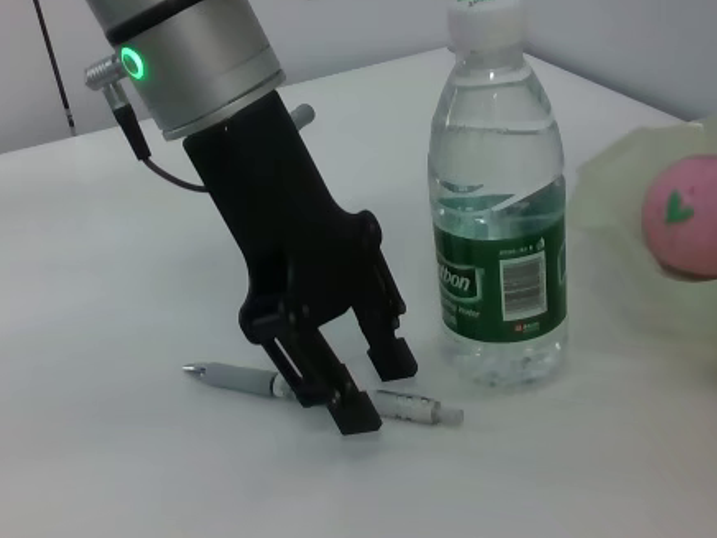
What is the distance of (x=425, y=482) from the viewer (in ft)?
1.388

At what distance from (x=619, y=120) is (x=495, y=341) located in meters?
0.358

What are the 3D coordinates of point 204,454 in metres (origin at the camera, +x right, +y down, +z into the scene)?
(-0.071, 0.086, 0.458)

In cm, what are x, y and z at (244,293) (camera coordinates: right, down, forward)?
(-6.8, 1.5, 59.0)

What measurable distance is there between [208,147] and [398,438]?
15.9cm

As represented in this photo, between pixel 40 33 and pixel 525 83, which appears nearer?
pixel 525 83

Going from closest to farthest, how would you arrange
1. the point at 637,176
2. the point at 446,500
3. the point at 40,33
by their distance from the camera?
the point at 446,500, the point at 637,176, the point at 40,33

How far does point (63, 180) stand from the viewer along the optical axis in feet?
2.578

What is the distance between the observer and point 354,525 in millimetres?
406

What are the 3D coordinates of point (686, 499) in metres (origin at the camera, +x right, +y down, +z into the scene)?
(0.129, 0.090, 0.397)

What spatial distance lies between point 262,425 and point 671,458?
0.601 feet

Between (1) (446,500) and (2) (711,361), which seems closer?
(1) (446,500)

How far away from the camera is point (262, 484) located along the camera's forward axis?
434 mm

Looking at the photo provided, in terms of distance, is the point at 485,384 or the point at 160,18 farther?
the point at 485,384

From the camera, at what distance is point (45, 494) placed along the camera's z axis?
0.447 metres

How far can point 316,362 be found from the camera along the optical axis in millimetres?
406

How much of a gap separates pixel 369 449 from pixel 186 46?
0.194m

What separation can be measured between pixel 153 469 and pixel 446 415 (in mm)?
136

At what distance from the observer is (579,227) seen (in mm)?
500

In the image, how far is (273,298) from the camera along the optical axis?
391mm

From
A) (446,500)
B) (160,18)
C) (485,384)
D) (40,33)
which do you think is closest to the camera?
(160,18)

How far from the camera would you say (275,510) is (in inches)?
16.47

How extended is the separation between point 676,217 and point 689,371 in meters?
0.088
